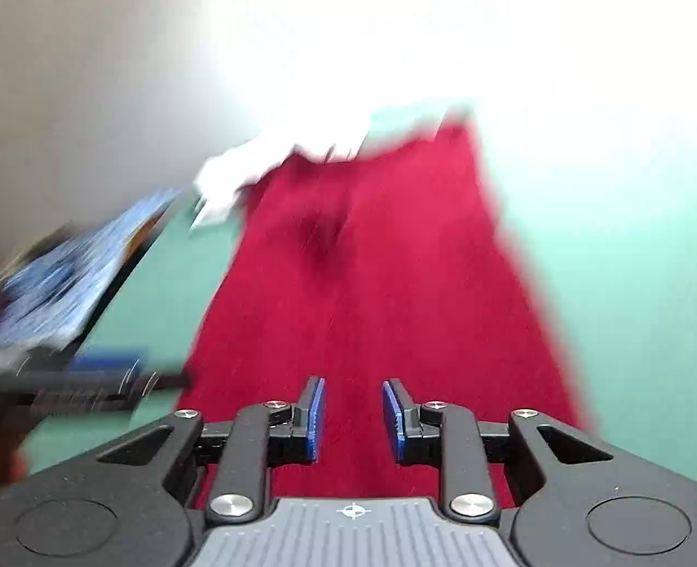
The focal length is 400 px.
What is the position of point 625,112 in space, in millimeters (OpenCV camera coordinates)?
(352, -220, 408)

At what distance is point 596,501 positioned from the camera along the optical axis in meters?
0.051

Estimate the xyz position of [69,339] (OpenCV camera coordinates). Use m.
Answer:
(-0.427, 0.084, 0.524)

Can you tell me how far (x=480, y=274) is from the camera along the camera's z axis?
0.878 ft

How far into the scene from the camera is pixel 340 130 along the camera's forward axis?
1.752ft

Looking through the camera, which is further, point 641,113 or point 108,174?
point 108,174

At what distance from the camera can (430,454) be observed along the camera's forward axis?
3.66 inches

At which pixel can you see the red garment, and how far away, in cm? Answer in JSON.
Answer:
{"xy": [368, 303], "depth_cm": 28.3}

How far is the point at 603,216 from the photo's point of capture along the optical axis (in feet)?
0.934

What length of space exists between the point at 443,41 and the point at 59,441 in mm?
816

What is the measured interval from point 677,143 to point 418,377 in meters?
0.385

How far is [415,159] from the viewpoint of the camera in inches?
17.12

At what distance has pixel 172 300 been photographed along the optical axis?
1.431 feet

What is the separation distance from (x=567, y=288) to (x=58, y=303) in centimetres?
78.7

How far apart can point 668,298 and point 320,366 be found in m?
0.232

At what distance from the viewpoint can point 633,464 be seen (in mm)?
59

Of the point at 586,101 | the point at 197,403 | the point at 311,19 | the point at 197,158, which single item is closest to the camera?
the point at 197,403

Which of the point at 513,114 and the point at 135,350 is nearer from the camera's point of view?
the point at 135,350
